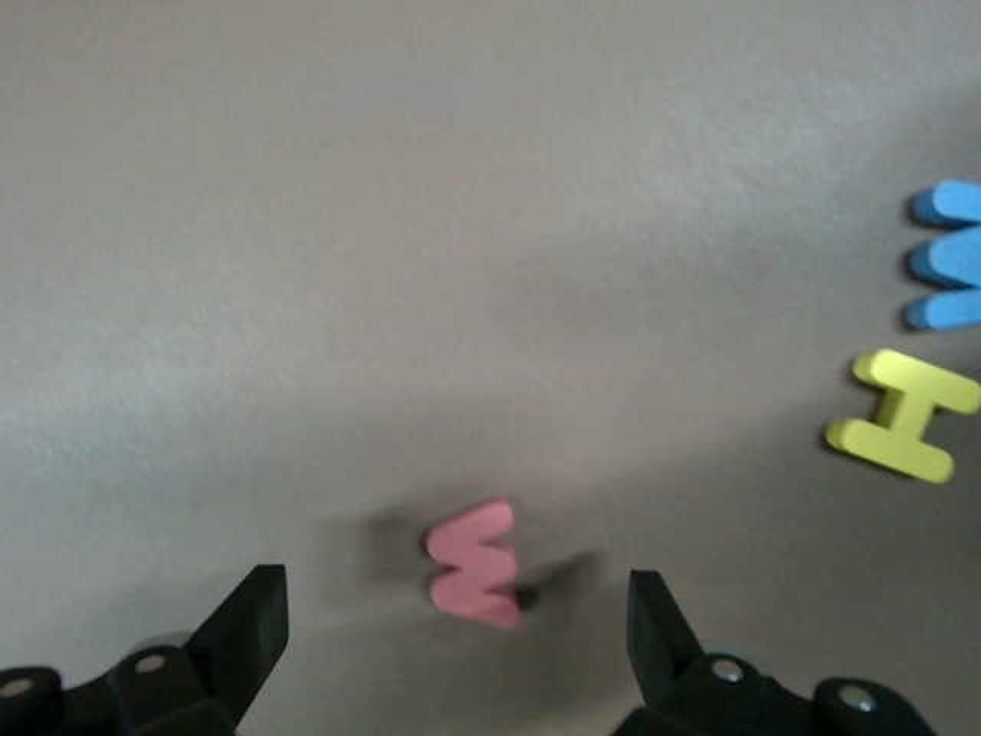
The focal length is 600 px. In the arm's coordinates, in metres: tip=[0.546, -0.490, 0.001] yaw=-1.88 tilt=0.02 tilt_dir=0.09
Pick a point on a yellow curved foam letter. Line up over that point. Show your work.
Yellow curved foam letter: pixel (917, 387)
Where the gripper would land: (459, 593)
Gap right in the image ≈ 0.125 m
Gap up in the image ≈ 0.057 m
Image right, in the arm's axes = (cos(yaw), sin(yaw)) = (cos(-1.88), sin(-1.88)) = (-0.304, -0.953)
Image up, in the arm's axes = (-sin(yaw), cos(yaw)) = (0.953, -0.304)
Move = gap right × image right + gap up × image up = 0.125 × (-0.304, -0.953) + 0.057 × (0.953, -0.304) = (0.016, -0.136) m
New position = tip + move = (0.546, -0.490) + (0.016, -0.136) = (0.562, -0.626) m
Distance to move = √(0.016² + (-0.136)²) = 0.137 m
Already lined up (within 0.02 m)? 0.137 ≥ 0.02, so no
